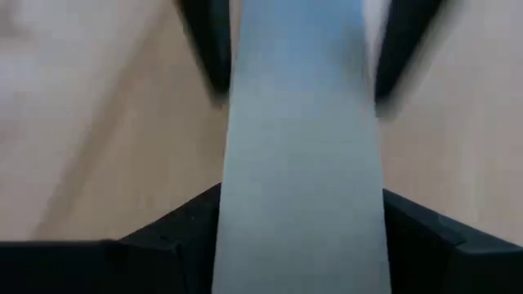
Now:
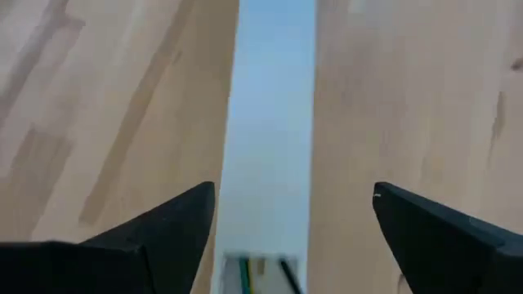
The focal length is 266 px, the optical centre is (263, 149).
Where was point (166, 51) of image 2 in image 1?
[137, 77]
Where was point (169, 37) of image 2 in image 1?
[142, 61]
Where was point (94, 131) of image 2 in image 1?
[30, 180]
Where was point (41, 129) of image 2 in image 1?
out of view
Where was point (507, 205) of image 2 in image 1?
out of view
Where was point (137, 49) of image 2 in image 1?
[100, 75]
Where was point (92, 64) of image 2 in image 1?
[38, 93]
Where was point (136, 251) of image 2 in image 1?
on the gripper
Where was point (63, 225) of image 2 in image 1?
out of view
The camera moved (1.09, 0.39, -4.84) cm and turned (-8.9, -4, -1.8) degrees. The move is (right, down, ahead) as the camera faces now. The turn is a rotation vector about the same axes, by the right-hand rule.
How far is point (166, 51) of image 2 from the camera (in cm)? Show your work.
Same point in image 1: (137, 77)
Lens distortion: small
Without the rotation = (137, 77) rotated by (8.9, 4, 1.8) degrees = (156, 29)
Disparity in y = 29 - 51 = -22 px
Pixels from centre = 29 - 149 = -120 px
Depth = (focal length · move down - pixels from centre · move ahead) / disparity = (266 · 0.39 - (-120) · (-4.84)) / (-22) = (103.74 - 580.8) / (-22) = -477.06 / (-22) = 21.7 cm
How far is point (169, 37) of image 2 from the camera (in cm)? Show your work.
Same point in image 1: (142, 61)
Lens distortion: small
Without the rotation = (142, 61) rotated by (8.9, 4, 1.8) degrees = (160, 12)
Disparity in y = 12 - 37 = -25 px
Pixels from centre = 12 - 149 = -137 px
Depth = (focal length · move down - pixels from centre · move ahead) / disparity = (266 · 0.39 - (-137) · (-4.84)) / (-25) = (103.74 - 663.08) / (-25) = -559.34 / (-25) = 22.4 cm
